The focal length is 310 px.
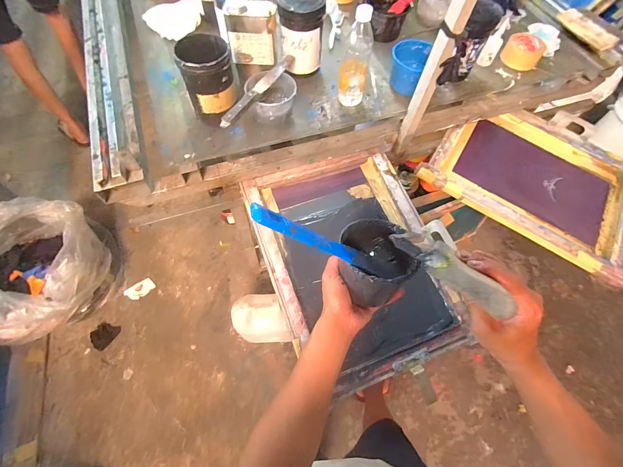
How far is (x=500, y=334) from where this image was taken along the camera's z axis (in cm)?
35.1

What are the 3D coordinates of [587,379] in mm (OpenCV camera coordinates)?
(1159, 613, 1302)

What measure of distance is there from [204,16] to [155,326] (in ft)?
3.875

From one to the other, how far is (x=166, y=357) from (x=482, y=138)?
1428 millimetres

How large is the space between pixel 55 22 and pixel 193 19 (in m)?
1.147

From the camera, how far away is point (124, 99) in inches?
30.35

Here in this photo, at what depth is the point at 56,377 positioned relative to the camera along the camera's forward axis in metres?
1.203

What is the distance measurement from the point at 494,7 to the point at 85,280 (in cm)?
162.6

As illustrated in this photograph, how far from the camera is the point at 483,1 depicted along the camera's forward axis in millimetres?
726

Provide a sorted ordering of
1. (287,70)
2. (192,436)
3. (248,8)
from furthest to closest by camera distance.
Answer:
1. (192,436)
2. (287,70)
3. (248,8)

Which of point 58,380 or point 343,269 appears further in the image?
point 58,380

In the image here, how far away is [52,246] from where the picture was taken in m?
1.359

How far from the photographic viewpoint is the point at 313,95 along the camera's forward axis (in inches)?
31.80

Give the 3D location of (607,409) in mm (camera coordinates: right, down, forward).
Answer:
(1208, 718, 1263)

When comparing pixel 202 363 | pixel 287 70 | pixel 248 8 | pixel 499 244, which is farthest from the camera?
pixel 499 244

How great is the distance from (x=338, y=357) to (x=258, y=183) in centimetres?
49.7

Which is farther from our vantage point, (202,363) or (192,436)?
(202,363)

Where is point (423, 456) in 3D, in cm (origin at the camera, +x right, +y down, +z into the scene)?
(42.7, 84.6, 117.7)

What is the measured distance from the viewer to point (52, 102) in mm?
1579

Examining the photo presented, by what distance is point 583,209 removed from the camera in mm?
875

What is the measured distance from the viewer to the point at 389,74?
85.0cm

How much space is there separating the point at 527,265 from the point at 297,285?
145.6 centimetres
